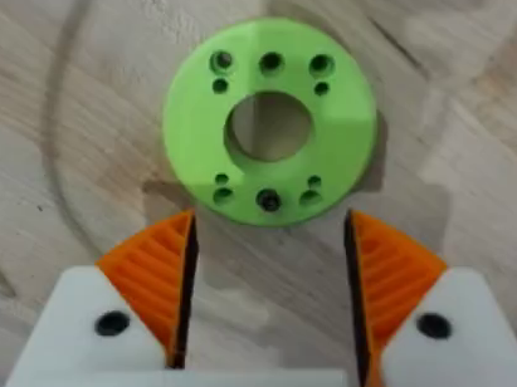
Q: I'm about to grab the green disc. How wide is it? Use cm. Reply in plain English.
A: Just about 8.6 centimeters.
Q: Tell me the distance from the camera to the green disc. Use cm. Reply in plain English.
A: The green disc sits about 18.1 centimeters away.
